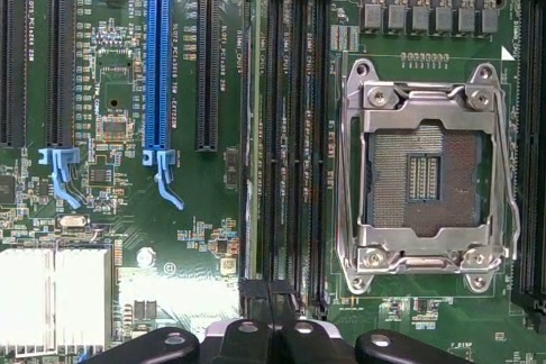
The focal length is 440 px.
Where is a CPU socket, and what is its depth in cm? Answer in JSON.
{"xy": [425, 196], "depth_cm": 19.6}
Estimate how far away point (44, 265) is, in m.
0.182
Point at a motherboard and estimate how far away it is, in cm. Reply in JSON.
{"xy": [173, 93], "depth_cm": 19.2}
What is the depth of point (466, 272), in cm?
19.6
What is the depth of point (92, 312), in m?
0.183
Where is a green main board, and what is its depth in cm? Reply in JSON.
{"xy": [193, 279], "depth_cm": 19.4}
